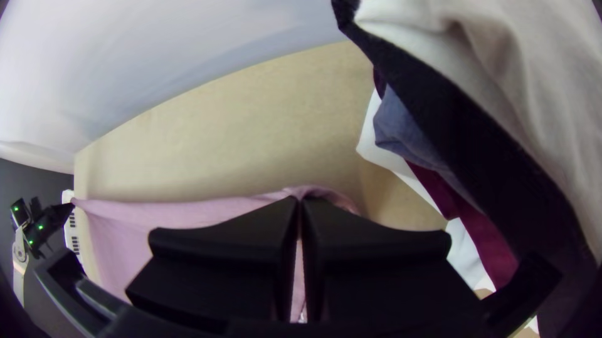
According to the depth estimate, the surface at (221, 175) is 20.2 centimeters from the camera.
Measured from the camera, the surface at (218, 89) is 22.5 centimeters away.
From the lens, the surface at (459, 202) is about 8.4 centimeters away.
